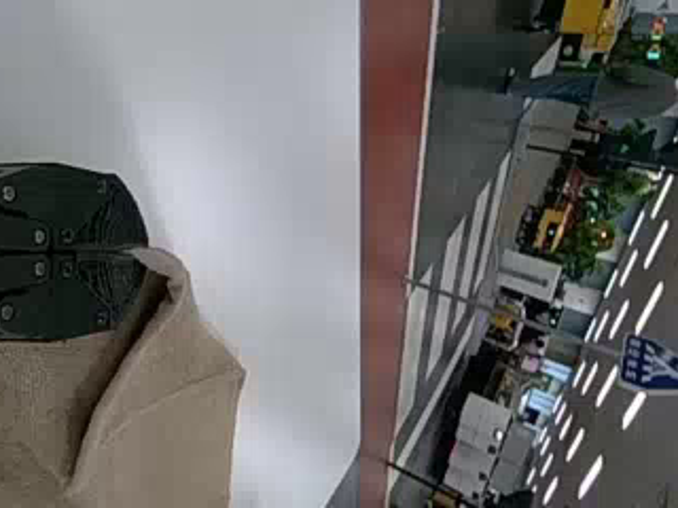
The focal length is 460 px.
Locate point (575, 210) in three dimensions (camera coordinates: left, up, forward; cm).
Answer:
(-526.2, 97.6, 1070.0)

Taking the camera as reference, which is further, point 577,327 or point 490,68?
point 577,327

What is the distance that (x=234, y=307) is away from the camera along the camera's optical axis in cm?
40.9

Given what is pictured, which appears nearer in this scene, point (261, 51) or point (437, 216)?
point (261, 51)

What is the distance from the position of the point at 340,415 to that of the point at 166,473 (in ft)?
1.425

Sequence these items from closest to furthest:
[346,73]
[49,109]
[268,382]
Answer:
[49,109] < [346,73] < [268,382]

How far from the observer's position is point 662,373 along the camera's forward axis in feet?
9.767

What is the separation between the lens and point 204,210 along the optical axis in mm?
338

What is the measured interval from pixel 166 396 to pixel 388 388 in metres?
4.300

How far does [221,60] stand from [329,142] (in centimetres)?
17.6

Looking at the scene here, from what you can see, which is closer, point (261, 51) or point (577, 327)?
point (261, 51)

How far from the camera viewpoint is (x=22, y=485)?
24.7cm

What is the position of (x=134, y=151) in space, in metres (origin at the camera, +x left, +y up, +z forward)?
(0.124, 0.062, 0.268)

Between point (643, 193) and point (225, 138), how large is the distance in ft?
40.917

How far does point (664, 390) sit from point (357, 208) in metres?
3.133

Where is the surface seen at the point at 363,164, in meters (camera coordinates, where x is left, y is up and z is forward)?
(-0.124, 0.480, 2.463)

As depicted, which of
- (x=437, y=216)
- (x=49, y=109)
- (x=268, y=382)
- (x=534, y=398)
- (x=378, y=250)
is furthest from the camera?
(x=534, y=398)

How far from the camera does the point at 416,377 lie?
5343 millimetres

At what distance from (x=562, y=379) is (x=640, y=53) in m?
6.206

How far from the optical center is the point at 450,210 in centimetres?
437.9

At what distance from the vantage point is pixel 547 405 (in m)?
9.772

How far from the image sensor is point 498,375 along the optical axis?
971.1 cm

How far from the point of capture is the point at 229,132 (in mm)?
335
